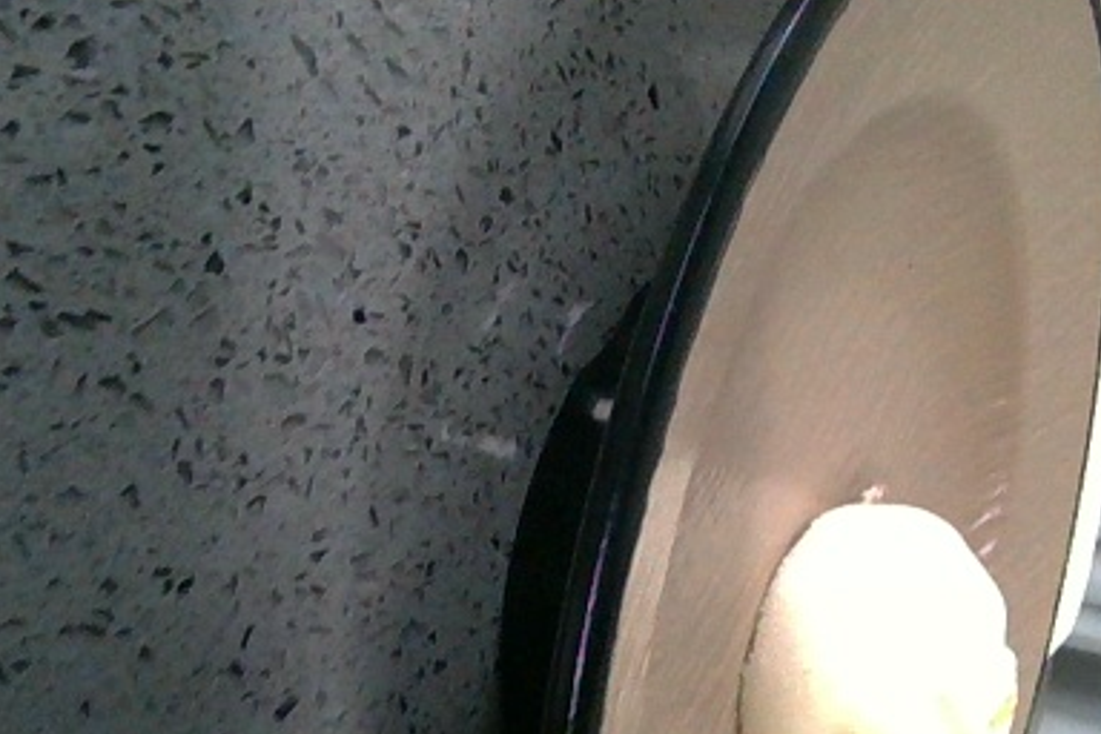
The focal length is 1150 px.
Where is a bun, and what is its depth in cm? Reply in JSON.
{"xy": [884, 658], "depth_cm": 17.2}
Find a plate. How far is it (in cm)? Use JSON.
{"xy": [895, 248], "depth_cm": 20.0}
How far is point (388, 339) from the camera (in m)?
0.133
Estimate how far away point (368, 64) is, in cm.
12.2
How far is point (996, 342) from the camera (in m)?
0.242
